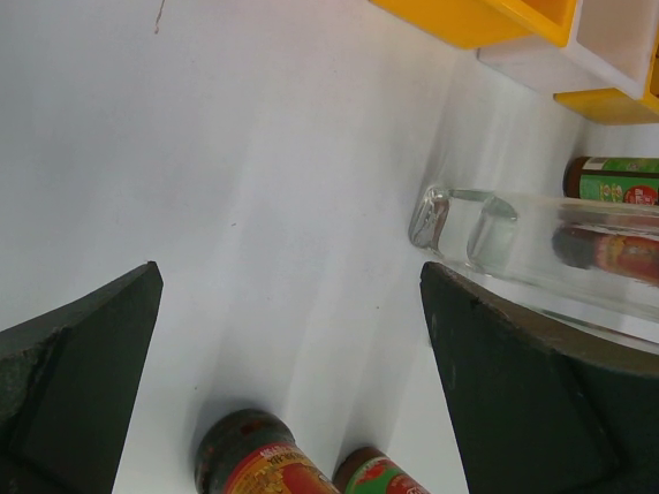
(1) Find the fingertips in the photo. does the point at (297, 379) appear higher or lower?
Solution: lower
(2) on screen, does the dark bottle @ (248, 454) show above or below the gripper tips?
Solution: below
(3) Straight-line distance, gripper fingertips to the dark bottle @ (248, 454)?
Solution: 154 mm
